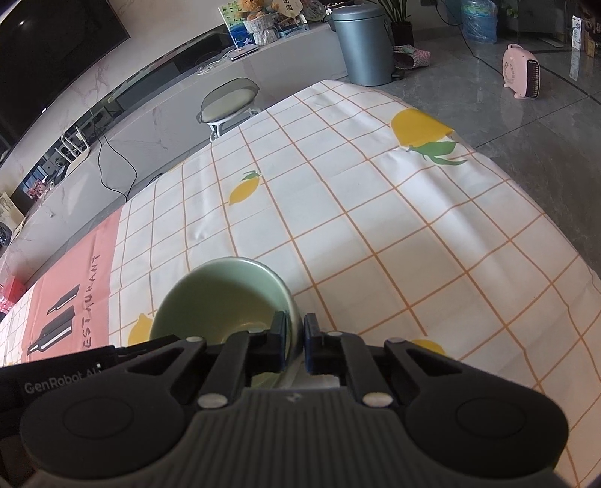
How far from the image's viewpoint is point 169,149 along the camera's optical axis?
1.19m

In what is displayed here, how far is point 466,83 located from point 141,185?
1.63 metres

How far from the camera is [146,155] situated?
1.16 meters

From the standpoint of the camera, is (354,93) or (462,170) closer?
(462,170)

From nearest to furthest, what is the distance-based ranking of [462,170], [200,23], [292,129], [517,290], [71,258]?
[517,290] → [462,170] → [292,129] → [71,258] → [200,23]

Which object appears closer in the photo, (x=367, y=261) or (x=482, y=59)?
(x=367, y=261)

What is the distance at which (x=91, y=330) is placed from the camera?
242 millimetres

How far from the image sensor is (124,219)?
0.34 metres

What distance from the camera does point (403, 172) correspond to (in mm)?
223

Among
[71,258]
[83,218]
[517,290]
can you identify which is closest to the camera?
[517,290]

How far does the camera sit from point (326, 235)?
21.4 cm

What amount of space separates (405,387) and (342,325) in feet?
0.35

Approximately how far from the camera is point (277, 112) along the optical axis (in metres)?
0.36

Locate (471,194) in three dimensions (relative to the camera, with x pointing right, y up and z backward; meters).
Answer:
(0.140, 0.047, -0.191)

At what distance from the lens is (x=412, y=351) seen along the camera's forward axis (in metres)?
0.08

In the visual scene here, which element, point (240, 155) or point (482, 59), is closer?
point (240, 155)

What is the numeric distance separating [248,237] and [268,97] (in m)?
1.18

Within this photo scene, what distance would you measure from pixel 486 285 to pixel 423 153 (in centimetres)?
13.6

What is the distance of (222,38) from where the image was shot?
1104mm

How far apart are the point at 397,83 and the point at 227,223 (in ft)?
3.92

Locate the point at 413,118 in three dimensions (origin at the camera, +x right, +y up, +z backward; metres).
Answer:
(0.127, 0.147, -0.263)

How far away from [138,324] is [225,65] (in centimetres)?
122.6

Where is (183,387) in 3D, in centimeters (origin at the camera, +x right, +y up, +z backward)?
(-3.0, -3.5, -6.4)
